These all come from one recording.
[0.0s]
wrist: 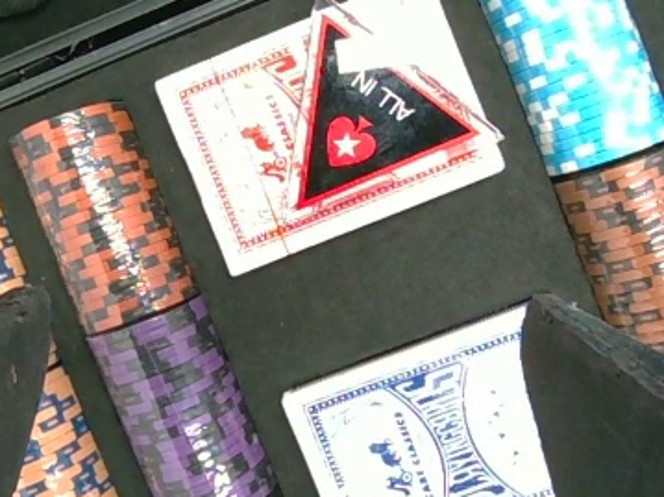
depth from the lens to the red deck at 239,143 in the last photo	243 mm
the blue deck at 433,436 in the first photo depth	252 mm
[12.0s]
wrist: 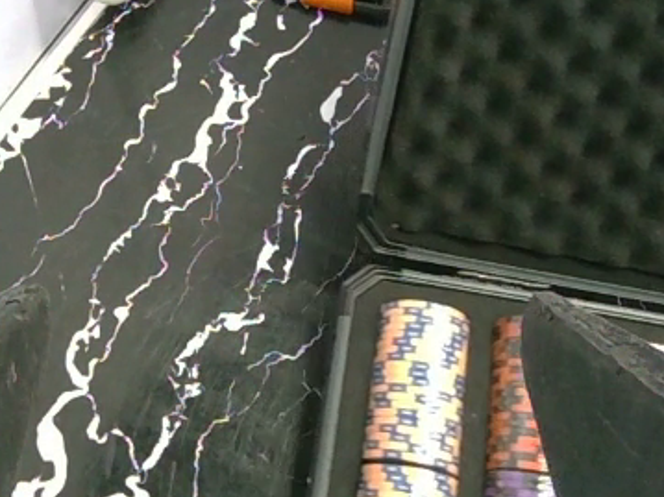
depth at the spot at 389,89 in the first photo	235 mm
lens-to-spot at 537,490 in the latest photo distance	321 mm
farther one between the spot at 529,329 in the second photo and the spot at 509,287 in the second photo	the spot at 509,287 in the second photo
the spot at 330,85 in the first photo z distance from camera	235 mm
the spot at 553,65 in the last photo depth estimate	353 mm
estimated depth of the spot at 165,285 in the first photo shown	244 mm
